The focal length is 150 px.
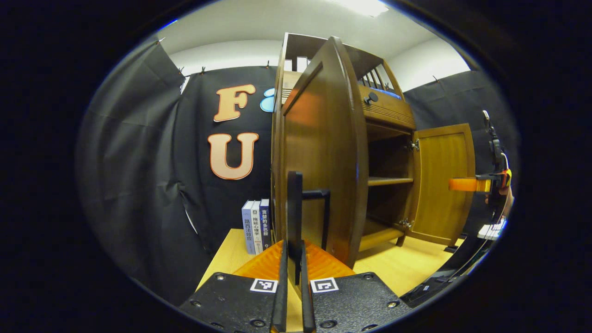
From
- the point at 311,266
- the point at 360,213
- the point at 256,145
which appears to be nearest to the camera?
the point at 311,266

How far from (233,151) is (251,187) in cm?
26.3

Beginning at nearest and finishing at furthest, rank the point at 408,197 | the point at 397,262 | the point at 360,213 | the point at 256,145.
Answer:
the point at 360,213, the point at 397,262, the point at 408,197, the point at 256,145

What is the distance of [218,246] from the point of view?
86.9cm

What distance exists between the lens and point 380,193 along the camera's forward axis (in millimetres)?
673

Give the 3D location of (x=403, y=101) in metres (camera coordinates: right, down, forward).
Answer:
(0.496, -0.348, 0.464)

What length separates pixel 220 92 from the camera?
31.45 inches

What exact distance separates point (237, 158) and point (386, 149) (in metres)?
0.818

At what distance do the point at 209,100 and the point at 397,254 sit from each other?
1449 millimetres

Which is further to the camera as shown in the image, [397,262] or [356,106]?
[397,262]

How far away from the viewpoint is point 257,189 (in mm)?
867

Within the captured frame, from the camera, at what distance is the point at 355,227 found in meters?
0.110

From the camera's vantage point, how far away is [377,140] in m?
0.687

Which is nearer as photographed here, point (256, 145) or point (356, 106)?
point (356, 106)

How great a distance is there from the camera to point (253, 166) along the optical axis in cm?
84.9

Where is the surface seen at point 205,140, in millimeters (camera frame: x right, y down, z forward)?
(-559, -200, 798)

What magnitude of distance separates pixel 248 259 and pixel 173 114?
1.025 metres

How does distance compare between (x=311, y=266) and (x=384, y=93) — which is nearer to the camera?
(x=311, y=266)

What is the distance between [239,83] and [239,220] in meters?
1.069

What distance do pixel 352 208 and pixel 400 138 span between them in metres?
0.621

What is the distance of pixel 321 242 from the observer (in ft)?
0.477

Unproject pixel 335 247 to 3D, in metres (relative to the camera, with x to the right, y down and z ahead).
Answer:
(0.041, 0.091, 0.127)

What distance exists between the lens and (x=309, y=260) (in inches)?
3.61
